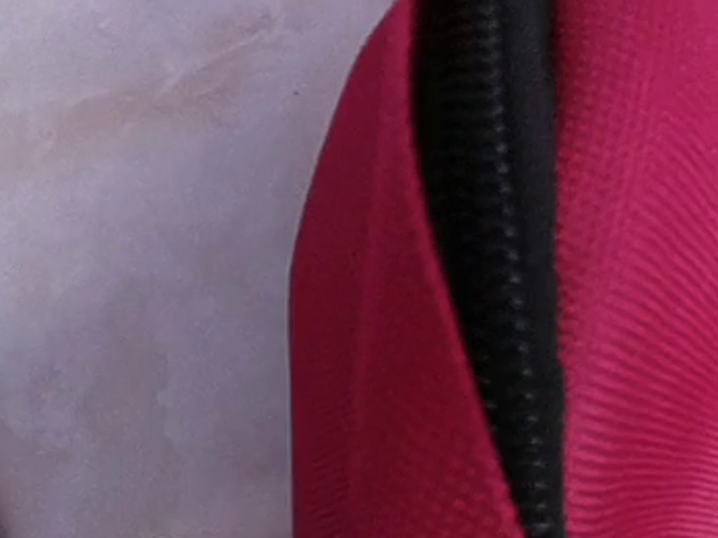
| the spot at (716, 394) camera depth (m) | 0.088 |
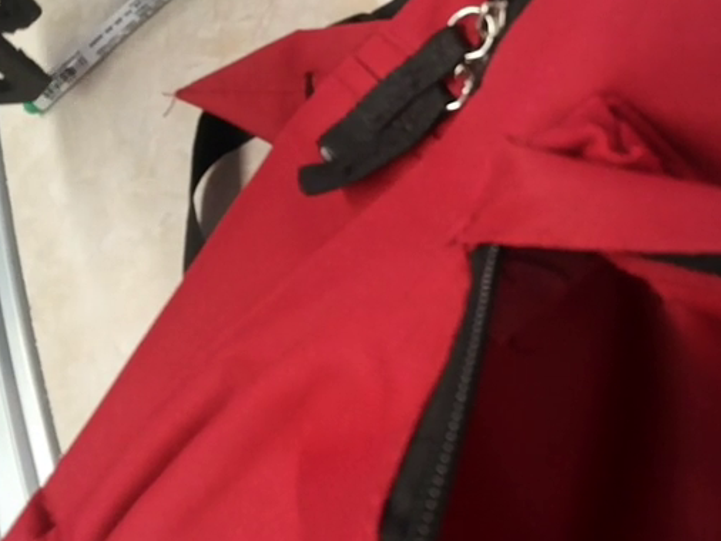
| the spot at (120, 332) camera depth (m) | 0.269 |
